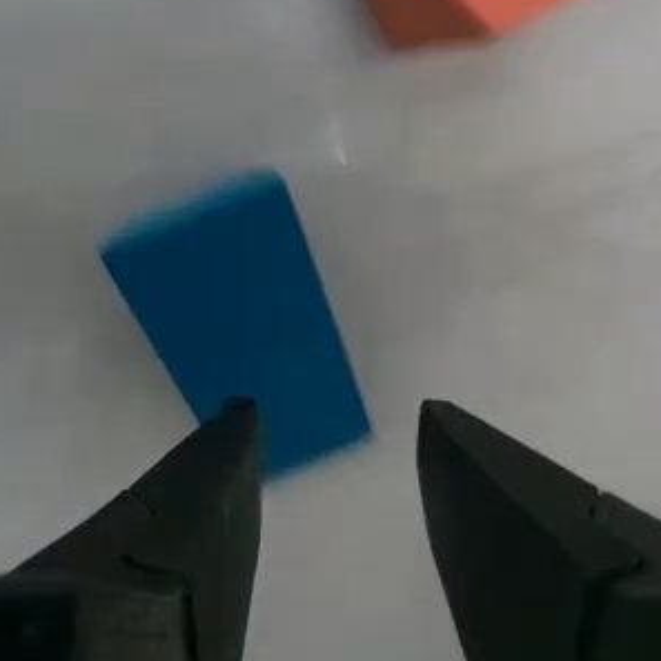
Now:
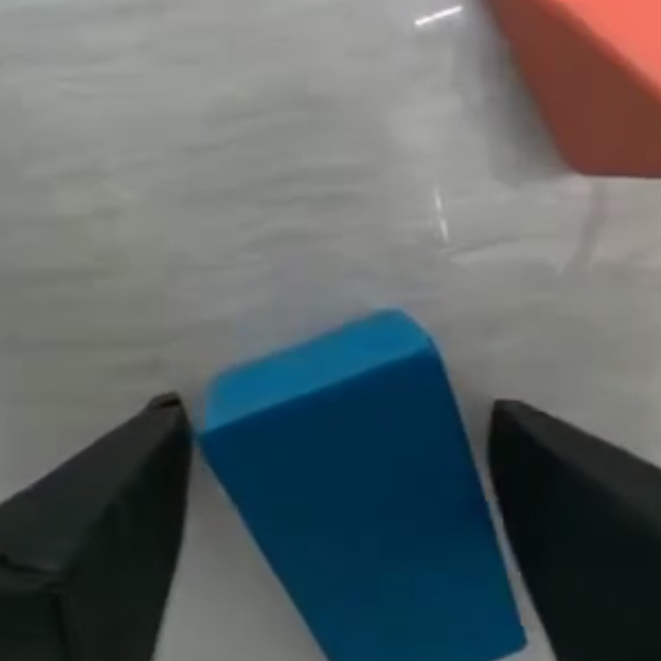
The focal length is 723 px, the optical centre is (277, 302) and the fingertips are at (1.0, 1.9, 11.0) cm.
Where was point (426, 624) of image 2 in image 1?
[293, 411]
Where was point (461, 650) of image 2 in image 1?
[321, 431]
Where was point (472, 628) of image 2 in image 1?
[325, 412]
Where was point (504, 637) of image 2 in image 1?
[353, 421]
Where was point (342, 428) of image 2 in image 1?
[220, 250]
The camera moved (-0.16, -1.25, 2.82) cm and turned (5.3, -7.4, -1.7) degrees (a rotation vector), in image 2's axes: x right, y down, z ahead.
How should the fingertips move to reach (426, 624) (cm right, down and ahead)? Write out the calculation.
In image 1: (293, 411)
Lens distortion: small
With the camera's turn undone = (293, 411) rotated by (-5.3, 7.4, 1.7) degrees = (384, 484)
Parallax in y = 484 - 624 = -140 px
Pixels from centre = 484 - 302 = 182 px
Depth = (focal length * move down - pixels from centre * move ahead) / parallax = (723 * (-1.25) - 182 * 2.82) / (-140) = (-903.75 - 513.24) / (-140) = -1416.99 / (-140) = 10.1 cm
Right of the camera = (x - centre x) * depth / focal length = (426 - 277) * 10.1 / 723 = 2.1 cm
Down from the camera = (y - centre y) * depth / focal length = (624 - 302) * 10.1 / 723 = 4.5 cm
Offset = (right, down, depth) - fingertips = (2.1, 4.5, 10.1) - (1.0, 1.9, 11.0) = (1.1, 2.6, -0.9) cm
Between the fingers? no
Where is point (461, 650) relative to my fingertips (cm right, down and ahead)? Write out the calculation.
In image 1: (321, 431)
Lens distortion: small
With the camera's turn undone = (321, 431) rotated by (-5.3, 7.4, 1.7) degrees = (413, 507)
Parallax in y = 507 - 650 = -143 px
Pixels from centre = 507 - 302 = 205 px
Depth = (focal length * move down - pixels from centre * move ahead) / parallax = (723 * (-1.25) - 205 * 2.82) / (-143) = (-903.75 - 578.1) / (-143) = -1481.85 / (-143) = 10.4 cm
Right of the camera = (x - centre x) * depth / focal length = (461 - 277) * 10.4 / 723 = 2.6 cm
Down from the camera = (y - centre y) * depth / focal length = (650 - 302) * 10.4 / 723 = 5.0 cm
Offset = (right, down, depth) - fingertips = (2.6, 5.0, 10.4) - (1.0, 1.9, 11.0) = (1.6, 3.1, -0.6) cm
Between the fingers? no
